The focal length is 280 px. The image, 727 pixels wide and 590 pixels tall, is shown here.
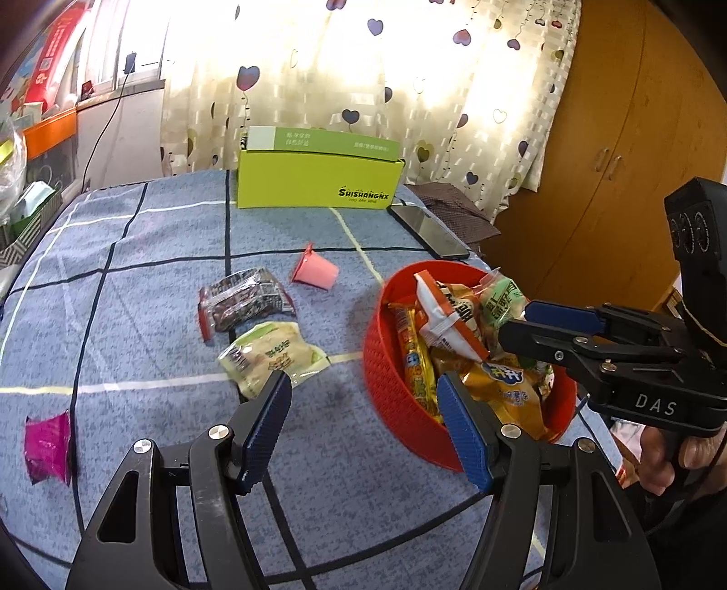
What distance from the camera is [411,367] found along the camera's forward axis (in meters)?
0.22

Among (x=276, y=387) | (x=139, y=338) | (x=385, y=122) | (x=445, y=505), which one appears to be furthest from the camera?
(x=385, y=122)

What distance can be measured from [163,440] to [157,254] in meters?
0.23

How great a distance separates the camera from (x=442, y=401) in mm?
109

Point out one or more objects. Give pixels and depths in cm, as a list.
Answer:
- pale packet (273, 354): 20.2 cm

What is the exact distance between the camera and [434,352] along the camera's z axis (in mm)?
229

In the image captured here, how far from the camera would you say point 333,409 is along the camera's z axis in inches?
8.04

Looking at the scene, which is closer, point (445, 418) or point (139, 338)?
point (445, 418)

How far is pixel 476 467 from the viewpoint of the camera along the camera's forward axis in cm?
6.9

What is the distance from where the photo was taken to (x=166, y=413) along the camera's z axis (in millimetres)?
160

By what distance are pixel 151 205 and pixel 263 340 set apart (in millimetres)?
351

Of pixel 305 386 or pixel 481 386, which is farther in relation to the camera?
pixel 305 386

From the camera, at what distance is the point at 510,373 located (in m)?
0.19

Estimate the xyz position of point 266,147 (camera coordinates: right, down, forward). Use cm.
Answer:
(-13.3, -22.0, 32.9)

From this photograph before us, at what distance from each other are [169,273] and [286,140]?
238 millimetres

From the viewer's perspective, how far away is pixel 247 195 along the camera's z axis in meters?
0.37

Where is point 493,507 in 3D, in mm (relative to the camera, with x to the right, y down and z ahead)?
(33, 51, 51)

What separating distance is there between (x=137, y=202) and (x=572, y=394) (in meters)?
0.65
